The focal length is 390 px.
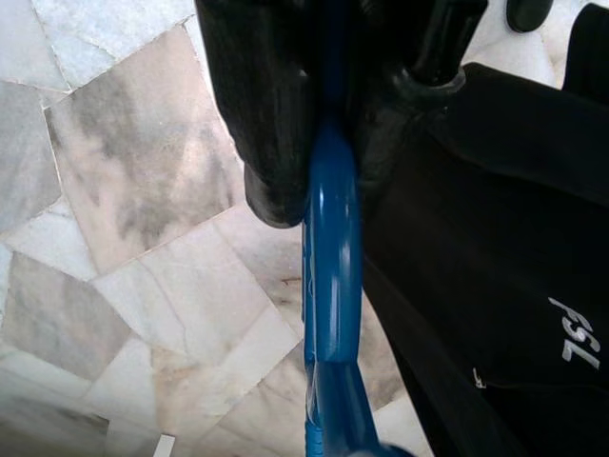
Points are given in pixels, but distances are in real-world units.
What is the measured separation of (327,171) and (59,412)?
1117 millimetres

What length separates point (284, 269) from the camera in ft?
2.638

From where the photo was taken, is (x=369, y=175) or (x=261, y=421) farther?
(x=261, y=421)

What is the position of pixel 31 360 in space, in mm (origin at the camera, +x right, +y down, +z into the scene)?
(-615, 309, 869)

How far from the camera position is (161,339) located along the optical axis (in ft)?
2.797

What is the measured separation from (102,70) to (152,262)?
0.433m

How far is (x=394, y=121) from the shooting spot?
0.060 meters

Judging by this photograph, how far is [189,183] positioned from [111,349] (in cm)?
42.8

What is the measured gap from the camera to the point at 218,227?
0.768 m

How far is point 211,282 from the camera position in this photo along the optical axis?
79.8 cm

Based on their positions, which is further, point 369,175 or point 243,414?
point 243,414

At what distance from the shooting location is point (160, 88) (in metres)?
0.815

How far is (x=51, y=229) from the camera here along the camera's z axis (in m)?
0.753

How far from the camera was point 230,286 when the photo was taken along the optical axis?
31.72 inches

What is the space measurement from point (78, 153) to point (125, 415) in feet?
2.018

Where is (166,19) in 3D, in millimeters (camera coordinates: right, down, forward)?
(-301, -448, 840)

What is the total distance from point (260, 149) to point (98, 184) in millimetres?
800

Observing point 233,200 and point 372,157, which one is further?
point 233,200

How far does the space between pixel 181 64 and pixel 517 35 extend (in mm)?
697

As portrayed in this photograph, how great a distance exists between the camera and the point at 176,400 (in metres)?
0.913

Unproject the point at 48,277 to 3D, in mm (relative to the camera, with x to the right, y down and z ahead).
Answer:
(-518, 109, 778)
